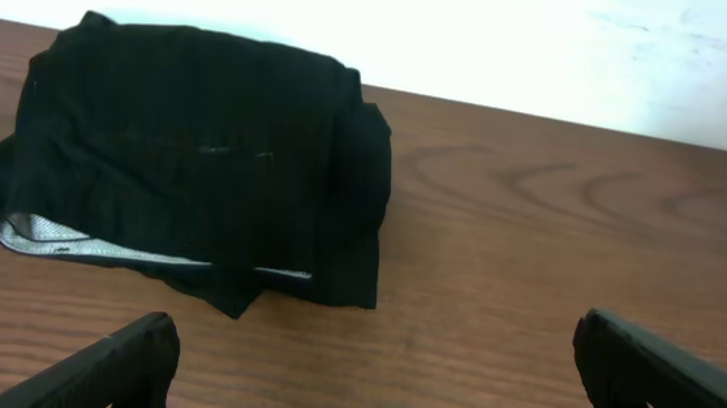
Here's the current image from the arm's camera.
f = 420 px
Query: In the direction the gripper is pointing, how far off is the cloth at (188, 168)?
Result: Something like 246 mm.
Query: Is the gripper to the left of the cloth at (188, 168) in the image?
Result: Nope.
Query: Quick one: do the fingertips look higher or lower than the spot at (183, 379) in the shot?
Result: The fingertips are higher in the shot.
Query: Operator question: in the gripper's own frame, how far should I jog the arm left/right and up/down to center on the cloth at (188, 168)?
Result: The gripper should go 157 mm left and 70 mm down.
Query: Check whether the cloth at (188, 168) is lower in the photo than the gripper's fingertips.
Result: Nope.
